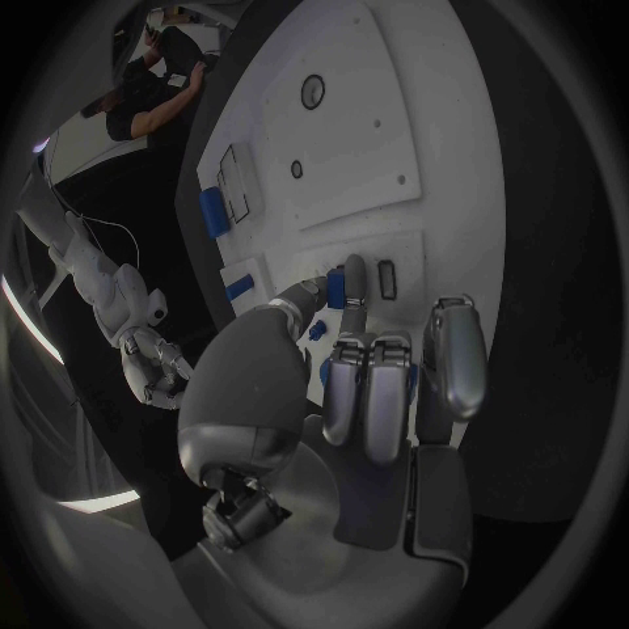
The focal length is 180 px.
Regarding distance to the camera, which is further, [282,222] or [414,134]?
[282,222]

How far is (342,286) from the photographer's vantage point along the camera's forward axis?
126mm

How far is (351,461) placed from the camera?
0.064 meters

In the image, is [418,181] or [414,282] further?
[414,282]

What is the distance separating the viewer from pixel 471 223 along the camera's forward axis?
0.076 meters

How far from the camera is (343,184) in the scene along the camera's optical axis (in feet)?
0.361

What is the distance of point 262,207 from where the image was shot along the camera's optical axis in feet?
0.598

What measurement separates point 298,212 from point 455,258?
0.125 metres

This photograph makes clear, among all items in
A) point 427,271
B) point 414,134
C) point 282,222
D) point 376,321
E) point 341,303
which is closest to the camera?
point 414,134

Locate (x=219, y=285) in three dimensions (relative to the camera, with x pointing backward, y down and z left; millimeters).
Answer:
(-394, -59, 236)

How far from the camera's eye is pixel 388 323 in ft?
0.469

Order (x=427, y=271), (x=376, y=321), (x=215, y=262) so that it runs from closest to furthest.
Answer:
(x=427, y=271)
(x=376, y=321)
(x=215, y=262)

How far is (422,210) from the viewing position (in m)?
0.092

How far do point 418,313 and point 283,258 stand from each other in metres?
0.147

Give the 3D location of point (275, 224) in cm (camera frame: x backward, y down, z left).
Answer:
(-18.4, -7.9, 4.5)

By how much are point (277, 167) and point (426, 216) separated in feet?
0.447

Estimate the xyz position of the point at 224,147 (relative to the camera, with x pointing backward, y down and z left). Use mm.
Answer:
(-184, -183, 126)

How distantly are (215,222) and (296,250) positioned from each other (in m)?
0.146

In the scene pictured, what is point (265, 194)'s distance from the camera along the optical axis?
17.4 centimetres

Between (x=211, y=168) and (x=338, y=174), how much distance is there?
0.241 meters

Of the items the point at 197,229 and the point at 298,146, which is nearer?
the point at 298,146

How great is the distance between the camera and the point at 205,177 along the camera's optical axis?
24.3 centimetres
